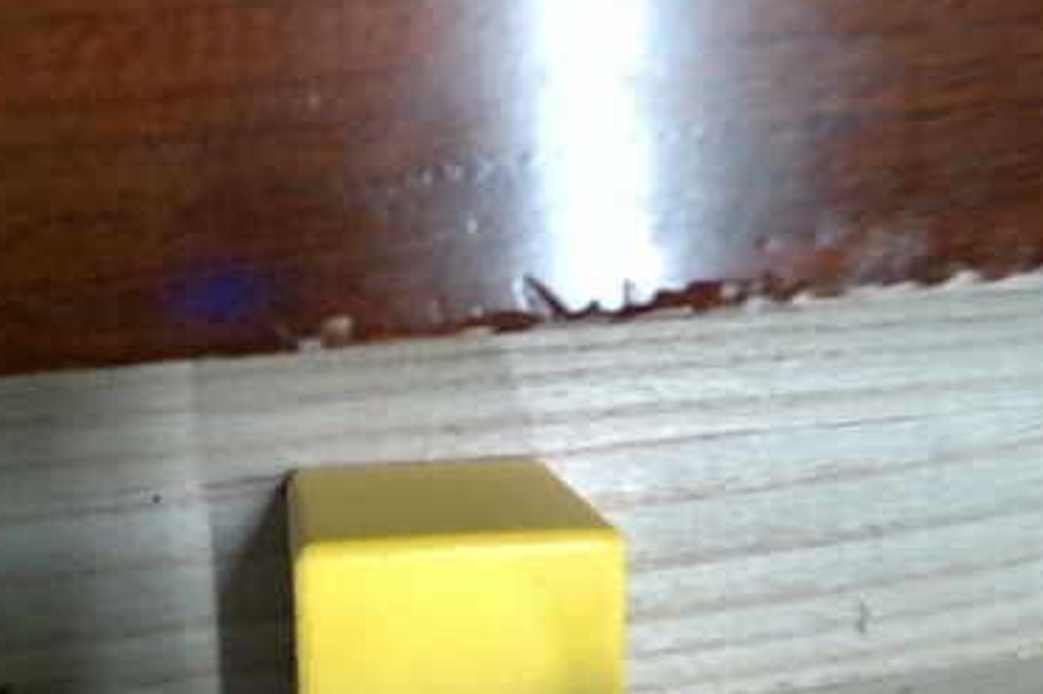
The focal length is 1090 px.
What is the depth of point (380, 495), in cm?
18.0
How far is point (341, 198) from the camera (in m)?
0.110
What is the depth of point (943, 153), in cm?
11.8
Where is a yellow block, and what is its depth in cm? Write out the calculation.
Pixel: (456, 588)
Opposite edges: (299, 666), (619, 653)
Apparent span = sqrt((619 - 299)^2 + (666 - 653)^2) = 320 px
Actual span ≈ 4.8 cm
Distance from the camera = focal length * actual span / apparent span = 1090 * 4.8 / 320 = 16.4 cm
